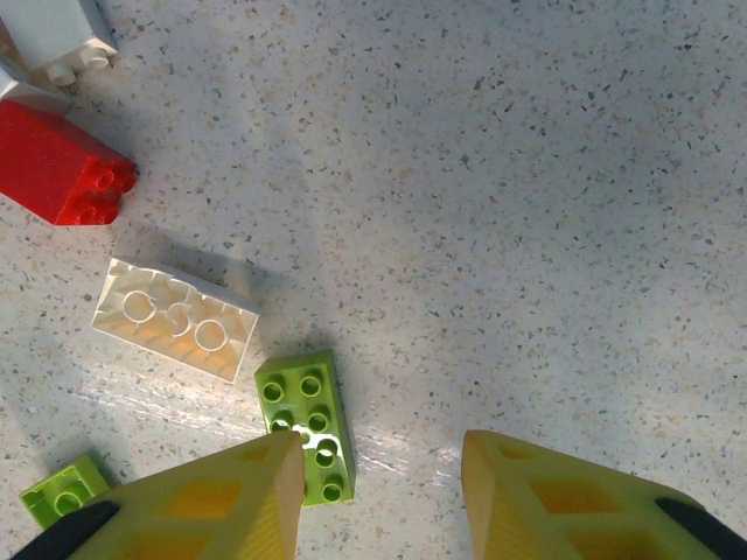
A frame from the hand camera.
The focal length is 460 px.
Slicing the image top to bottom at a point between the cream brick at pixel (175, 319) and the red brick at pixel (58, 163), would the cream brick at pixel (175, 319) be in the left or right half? right
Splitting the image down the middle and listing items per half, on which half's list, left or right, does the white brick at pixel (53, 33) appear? left
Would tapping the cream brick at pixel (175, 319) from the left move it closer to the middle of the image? yes
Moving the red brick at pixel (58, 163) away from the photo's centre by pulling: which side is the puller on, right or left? left
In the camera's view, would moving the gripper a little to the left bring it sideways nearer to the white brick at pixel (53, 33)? yes
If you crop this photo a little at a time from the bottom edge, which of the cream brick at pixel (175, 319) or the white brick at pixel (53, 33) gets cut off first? the cream brick
